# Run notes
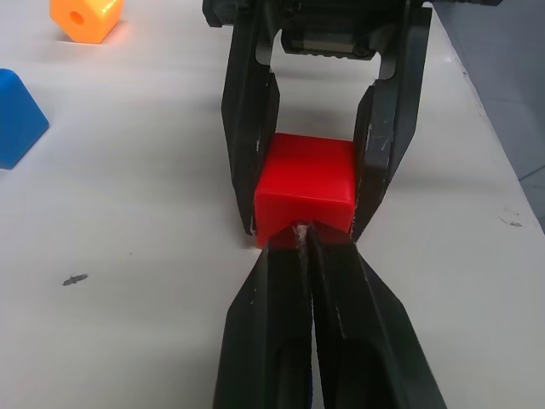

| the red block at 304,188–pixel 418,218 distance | 2.1 in |
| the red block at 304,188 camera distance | 3.8 in |
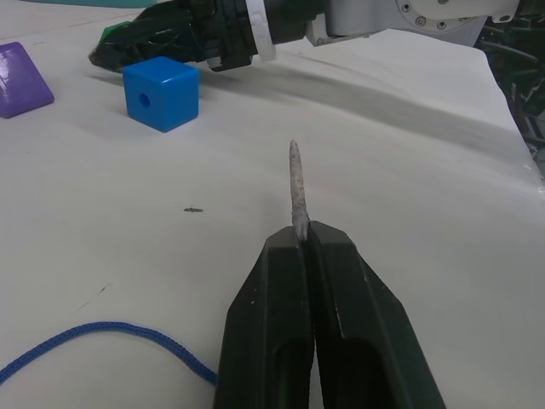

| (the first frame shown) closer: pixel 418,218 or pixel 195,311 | pixel 195,311 |
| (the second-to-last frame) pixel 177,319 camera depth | 4.0 in |
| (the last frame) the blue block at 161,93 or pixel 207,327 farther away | the blue block at 161,93 |
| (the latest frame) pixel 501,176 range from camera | 7.9 in |
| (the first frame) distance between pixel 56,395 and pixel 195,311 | 1.6 in |
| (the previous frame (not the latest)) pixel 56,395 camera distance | 3.5 in |
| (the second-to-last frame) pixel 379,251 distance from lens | 4.6 in |
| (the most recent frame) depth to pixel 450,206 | 6.6 in |
